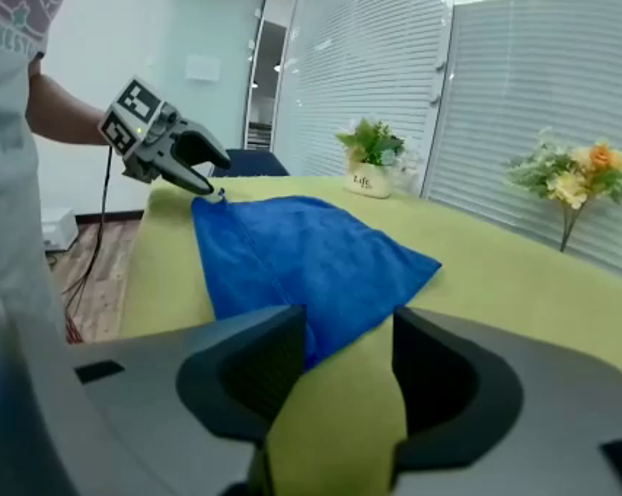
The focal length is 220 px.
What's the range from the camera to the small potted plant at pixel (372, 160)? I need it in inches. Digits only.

18.0

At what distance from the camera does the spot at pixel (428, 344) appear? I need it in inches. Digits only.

2.9

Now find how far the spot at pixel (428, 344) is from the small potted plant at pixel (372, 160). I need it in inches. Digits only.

18.1

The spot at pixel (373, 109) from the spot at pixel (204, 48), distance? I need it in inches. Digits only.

74.8

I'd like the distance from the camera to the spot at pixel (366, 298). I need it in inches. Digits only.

7.4

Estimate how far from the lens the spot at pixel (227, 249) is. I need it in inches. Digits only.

8.9

